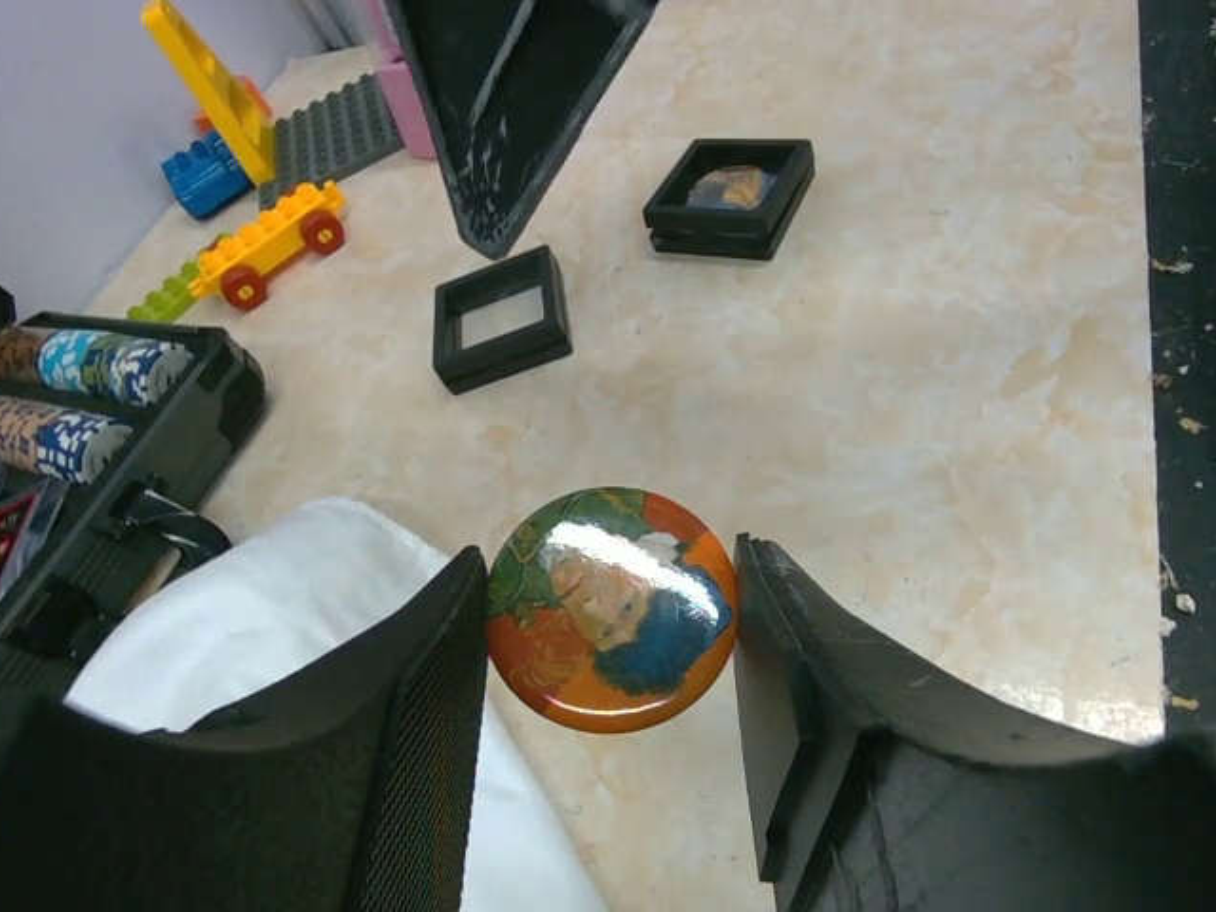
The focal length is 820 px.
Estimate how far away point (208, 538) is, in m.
0.40
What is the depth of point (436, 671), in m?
0.09
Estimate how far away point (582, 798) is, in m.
0.29
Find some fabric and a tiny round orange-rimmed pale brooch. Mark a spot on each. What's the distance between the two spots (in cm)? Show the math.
Fabric: pixel (316, 578), depth ≈ 31.8 cm
Tiny round orange-rimmed pale brooch: pixel (612, 588), depth ≈ 13.4 cm
Difference in the image plane ≈ 12.0 cm
Depth difference = 31.8 - 13.4 = 18.4 cm
Straight-line distance = √(difference in the image plane² + depth difference²) = √(12.0² + 18.4²) = 22.0 cm
